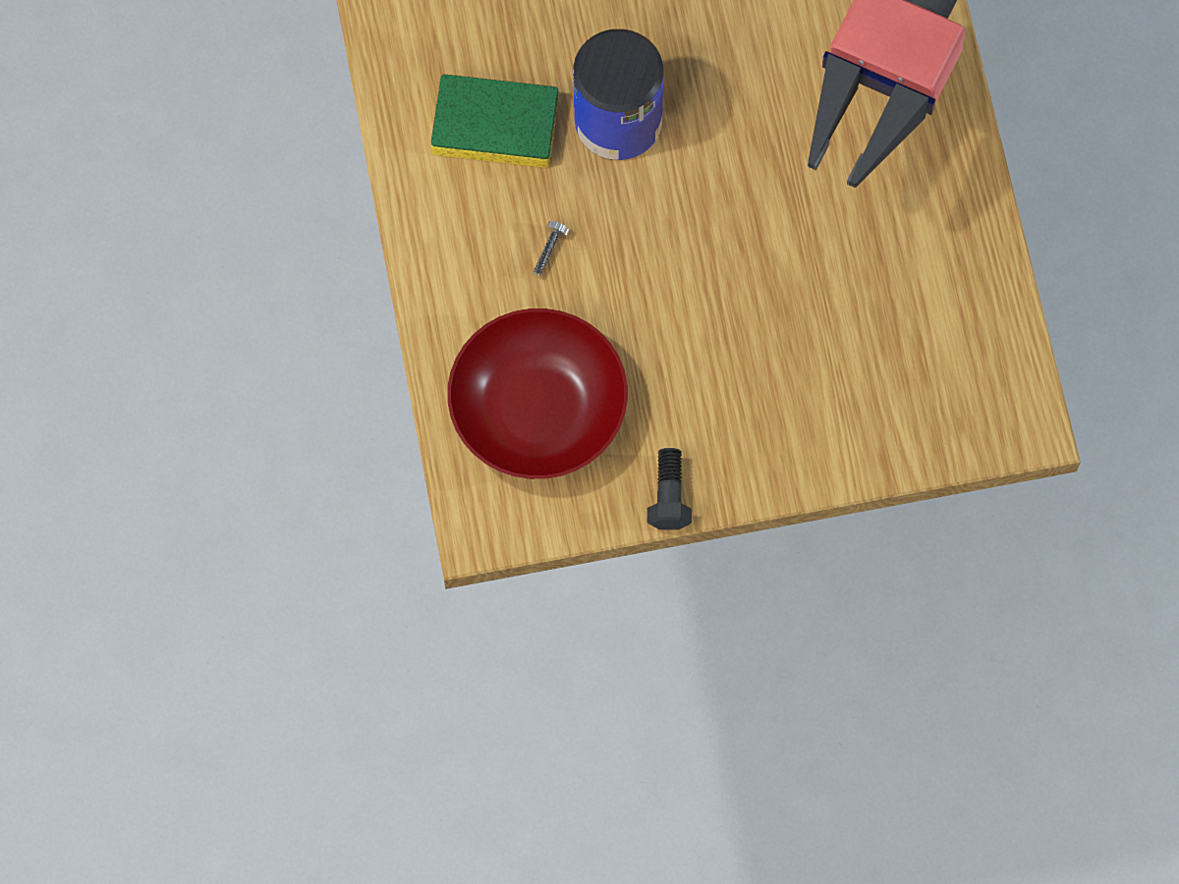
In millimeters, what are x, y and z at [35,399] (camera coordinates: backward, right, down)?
(-3744, -588, -45)

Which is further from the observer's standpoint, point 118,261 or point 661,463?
point 118,261

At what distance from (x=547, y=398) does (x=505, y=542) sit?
0.417 ft

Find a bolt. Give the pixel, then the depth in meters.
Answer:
(554,236), 2.931 meters

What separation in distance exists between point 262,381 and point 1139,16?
104.0 centimetres

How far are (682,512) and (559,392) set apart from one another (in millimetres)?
151

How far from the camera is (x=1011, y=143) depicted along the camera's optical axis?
3.82 meters

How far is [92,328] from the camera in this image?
3.77 meters

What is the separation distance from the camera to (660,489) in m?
2.85

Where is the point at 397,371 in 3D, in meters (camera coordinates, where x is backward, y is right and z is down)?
(-3.750, -0.204, -0.075)

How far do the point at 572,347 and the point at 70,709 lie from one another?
97.3 centimetres

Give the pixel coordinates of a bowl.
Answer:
[537,393]

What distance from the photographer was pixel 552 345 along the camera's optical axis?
2.90m

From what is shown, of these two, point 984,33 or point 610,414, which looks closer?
point 610,414

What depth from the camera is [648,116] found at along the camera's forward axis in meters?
2.90

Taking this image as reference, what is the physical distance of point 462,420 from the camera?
286.6cm

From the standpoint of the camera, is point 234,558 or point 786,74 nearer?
point 786,74

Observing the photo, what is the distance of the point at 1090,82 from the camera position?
12.617 feet

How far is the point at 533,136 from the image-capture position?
2.94 metres
